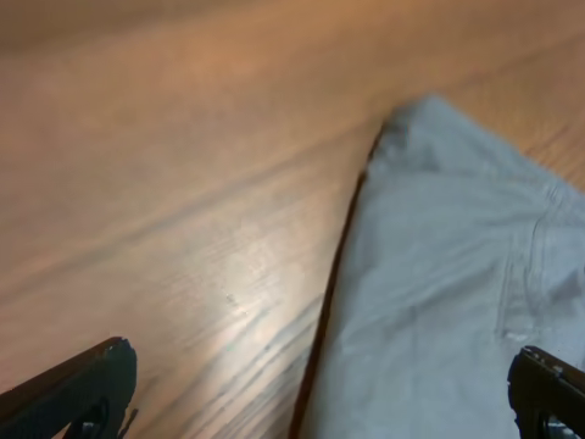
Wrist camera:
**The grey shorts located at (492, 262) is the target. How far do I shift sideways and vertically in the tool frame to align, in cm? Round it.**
Right 13cm, down 10cm.

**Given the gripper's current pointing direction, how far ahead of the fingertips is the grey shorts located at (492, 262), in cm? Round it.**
~20cm.

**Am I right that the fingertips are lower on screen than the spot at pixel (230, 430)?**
No.

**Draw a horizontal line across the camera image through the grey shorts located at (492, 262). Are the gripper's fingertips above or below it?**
Below.

